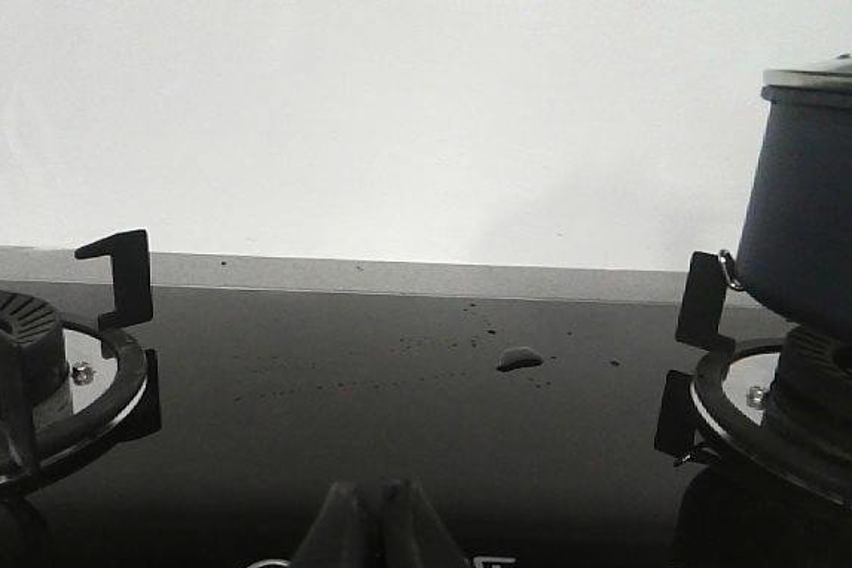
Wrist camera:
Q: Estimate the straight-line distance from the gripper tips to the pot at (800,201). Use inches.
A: about 9.4 inches
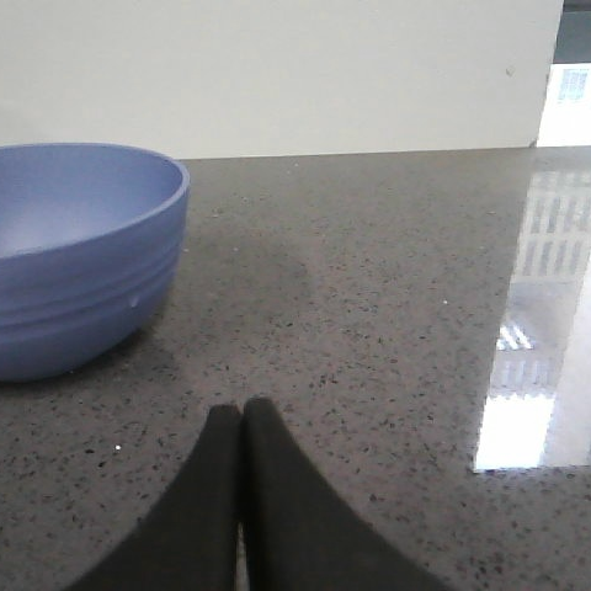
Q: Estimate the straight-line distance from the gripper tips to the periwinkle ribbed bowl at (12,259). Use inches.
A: about 4.3 inches
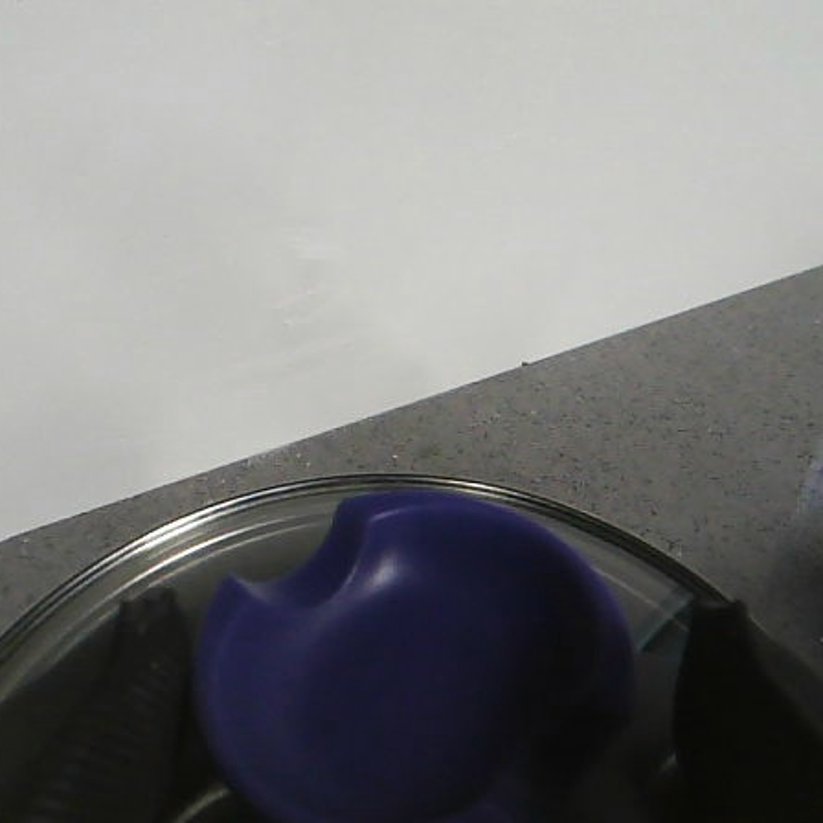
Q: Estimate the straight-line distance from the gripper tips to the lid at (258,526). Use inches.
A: about 3.9 inches
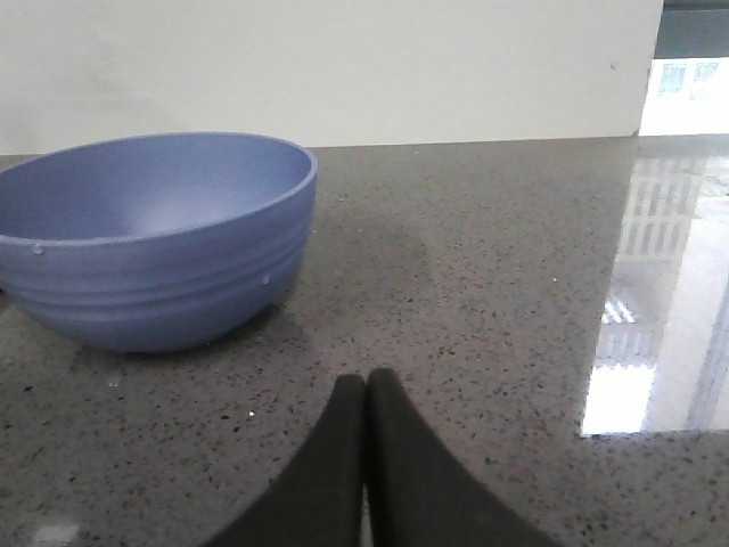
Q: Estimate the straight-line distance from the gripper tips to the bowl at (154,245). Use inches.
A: about 4.3 inches
